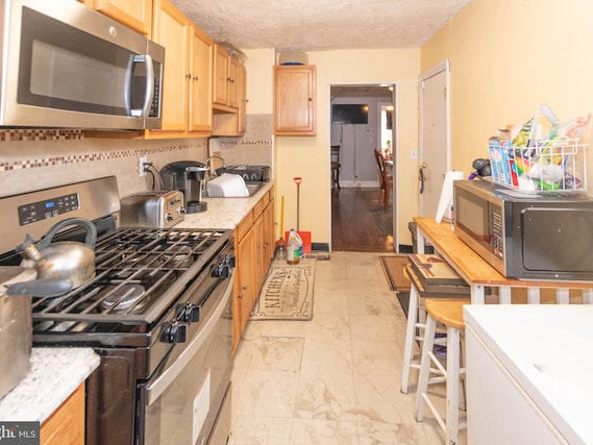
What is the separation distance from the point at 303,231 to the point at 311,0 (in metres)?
2.49

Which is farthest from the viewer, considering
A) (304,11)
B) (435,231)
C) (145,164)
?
(304,11)

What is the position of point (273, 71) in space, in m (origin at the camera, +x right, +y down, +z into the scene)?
(-0.25, -1.65, 4.14)

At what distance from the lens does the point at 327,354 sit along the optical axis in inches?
92.7

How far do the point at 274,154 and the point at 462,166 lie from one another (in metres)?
2.05

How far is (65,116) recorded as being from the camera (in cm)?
116

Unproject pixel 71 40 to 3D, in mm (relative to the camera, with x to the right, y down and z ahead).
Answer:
(-689, -559, 1171)

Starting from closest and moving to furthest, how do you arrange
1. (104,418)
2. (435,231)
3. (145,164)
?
(104,418) < (435,231) < (145,164)

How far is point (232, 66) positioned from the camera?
3473 mm

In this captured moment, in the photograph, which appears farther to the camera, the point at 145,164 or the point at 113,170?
the point at 145,164

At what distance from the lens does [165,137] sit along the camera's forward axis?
207 centimetres

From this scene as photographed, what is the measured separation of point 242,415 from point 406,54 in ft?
13.0

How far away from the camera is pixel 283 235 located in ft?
14.9

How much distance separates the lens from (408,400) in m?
1.92

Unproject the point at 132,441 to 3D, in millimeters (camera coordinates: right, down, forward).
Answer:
(-371, 497, 866)

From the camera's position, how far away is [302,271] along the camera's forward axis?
12.6 feet

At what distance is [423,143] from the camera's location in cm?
406

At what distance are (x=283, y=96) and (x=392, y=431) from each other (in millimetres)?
3414

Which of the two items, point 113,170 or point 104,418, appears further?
point 113,170

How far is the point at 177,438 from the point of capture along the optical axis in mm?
1052

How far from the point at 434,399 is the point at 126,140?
219cm

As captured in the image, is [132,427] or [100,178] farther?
[100,178]

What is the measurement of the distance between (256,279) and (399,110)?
8.60 ft
